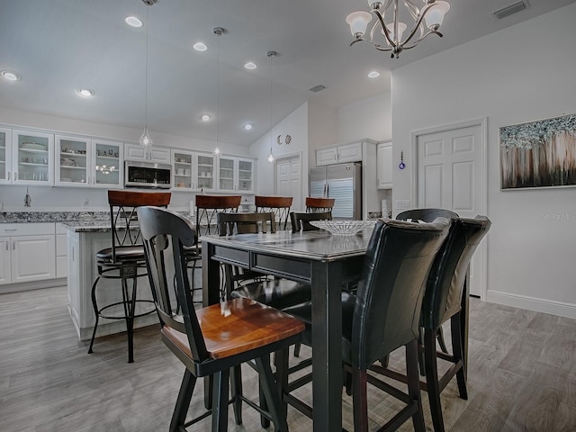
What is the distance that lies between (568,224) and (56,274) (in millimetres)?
6015

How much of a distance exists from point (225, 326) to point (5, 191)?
199 inches

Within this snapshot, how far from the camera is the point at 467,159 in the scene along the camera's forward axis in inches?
145

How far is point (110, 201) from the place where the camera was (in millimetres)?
2090

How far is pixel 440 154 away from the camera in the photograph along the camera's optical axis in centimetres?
391

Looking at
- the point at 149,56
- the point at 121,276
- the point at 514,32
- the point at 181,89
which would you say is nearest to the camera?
the point at 121,276

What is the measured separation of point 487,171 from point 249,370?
327cm

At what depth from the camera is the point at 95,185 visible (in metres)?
4.89

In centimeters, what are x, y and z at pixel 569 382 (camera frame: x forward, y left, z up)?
(183, -166, -99)

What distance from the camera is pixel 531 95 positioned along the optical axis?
10.5ft

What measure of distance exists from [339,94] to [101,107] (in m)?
3.84

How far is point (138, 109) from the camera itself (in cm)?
502

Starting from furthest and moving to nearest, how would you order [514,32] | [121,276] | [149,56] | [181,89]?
[181,89] > [149,56] > [514,32] > [121,276]

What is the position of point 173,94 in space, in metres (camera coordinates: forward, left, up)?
(4.84, 1.79, 1.89)

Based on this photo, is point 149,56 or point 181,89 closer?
point 149,56

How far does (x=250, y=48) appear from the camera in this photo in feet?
13.1

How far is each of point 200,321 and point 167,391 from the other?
0.94 metres

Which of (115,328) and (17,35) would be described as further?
(17,35)

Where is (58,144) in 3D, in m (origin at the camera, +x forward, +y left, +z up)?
(4.57, 3.37, 1.05)

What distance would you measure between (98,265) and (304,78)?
391cm

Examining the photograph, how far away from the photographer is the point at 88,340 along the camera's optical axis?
7.97 ft

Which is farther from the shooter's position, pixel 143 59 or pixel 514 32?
pixel 143 59

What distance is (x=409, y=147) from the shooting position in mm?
4172
